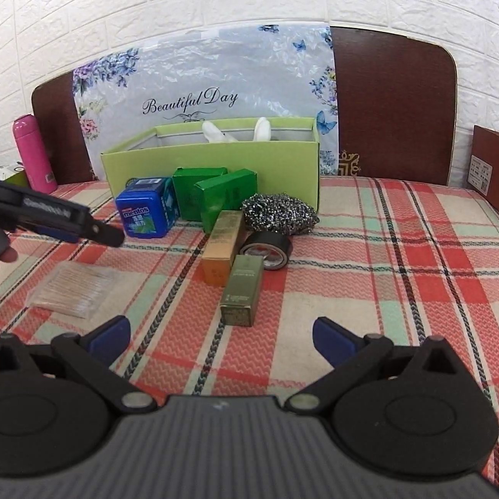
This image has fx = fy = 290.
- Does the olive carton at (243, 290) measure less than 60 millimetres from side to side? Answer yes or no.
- yes
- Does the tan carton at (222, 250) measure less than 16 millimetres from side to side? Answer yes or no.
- no
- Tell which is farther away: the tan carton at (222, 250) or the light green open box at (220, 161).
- the light green open box
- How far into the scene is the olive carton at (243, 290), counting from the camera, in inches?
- 8.1 inches
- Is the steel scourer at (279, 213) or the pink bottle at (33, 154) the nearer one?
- the steel scourer
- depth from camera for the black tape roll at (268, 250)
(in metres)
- 0.249 metres
